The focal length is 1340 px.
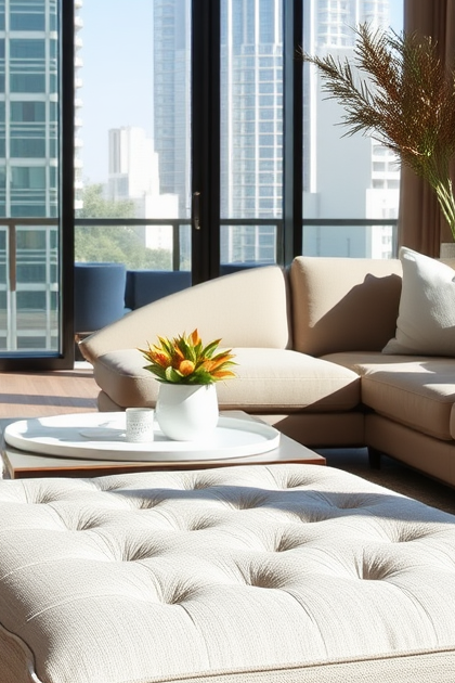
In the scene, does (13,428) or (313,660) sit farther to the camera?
(13,428)

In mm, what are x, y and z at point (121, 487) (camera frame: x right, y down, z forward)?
(-181, 249, 2304)

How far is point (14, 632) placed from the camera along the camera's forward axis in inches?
61.5

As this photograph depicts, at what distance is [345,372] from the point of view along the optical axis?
4.66 metres

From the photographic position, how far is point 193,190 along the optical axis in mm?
7737

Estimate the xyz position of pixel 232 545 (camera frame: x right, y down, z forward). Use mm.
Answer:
(7, 287, 1903)

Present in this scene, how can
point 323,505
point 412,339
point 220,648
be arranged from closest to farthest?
point 220,648
point 323,505
point 412,339

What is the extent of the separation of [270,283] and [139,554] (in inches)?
135

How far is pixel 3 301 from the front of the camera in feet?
24.6

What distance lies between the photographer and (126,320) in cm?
512

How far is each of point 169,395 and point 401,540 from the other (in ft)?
4.45

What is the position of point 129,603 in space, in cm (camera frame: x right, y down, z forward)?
(-11, 30, 157)

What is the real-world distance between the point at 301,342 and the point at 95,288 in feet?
8.70

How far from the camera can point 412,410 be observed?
13.9 feet

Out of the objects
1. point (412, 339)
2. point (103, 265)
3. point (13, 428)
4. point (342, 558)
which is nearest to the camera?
point (342, 558)

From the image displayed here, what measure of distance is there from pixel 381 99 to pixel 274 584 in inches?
198

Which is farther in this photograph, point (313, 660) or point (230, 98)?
point (230, 98)

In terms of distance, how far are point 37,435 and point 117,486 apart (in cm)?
110

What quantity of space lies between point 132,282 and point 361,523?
18.8ft

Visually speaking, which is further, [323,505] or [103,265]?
[103,265]

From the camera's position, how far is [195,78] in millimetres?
7764

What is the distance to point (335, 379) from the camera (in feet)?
15.1

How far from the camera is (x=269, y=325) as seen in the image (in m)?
5.21
